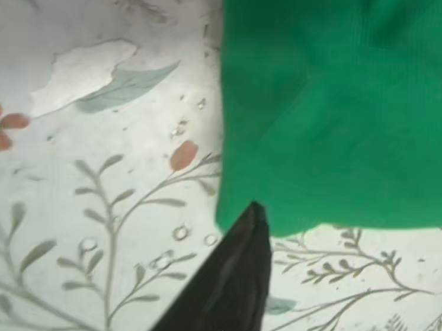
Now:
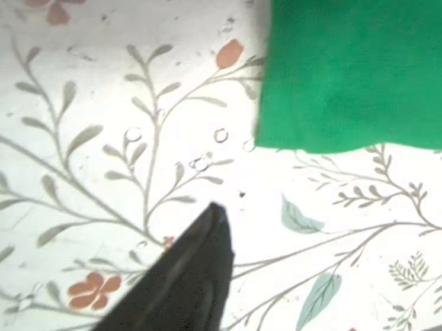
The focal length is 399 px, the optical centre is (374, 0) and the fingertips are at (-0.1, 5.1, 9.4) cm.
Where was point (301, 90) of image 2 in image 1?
[262, 179]
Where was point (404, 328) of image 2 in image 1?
out of view
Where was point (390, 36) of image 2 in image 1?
[351, 120]
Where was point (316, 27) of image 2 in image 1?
[273, 118]
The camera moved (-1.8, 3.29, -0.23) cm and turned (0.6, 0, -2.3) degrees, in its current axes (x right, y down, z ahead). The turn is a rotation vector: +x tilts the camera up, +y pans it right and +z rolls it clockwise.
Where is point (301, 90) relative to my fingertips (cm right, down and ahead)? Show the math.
In image 1: (262, 179)
Lens distortion: small
Without the rotation = (262, 179) rotated by (-0.6, 0, 2.3) degrees = (254, 179)
Parallax in y = 179 − 90 = 89 px
Pixels from centre = 179 − 0 = 179 px
Depth = (focal length × move down − pixels from centre × move ahead) / parallax = (399 × 3.29 − 179 × (-0.23)) / 89 = (1312.71 − (-41.17)) / 89 = 1353.88 / 89 = 15.2 cm
Right of the camera ≈ -2.8 cm
Down from the camera ≈ 3.2 cm
From the fingertips = (right, down, depth) − fingertips = (-2.8, 3.2, 15.2) − (-0.1, 5.1, 9.4) = (-2.7, -1.9, 5.8) cm
Between the fingers? no
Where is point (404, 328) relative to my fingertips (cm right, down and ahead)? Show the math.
In image 1: out of view, so can't triangulate
Depth ≈ 21.6 cm
Right of the camera ≈ 1.7 cm
Down from the camera ≈ 16.7 cm
From the fingertips = (right, down, depth) − fingertips = (1.7, 16.7, 21.6) − (-0.1, 5.1, 9.4) = (1.8, 11.6, 12.2) cm
Between the fingers? no
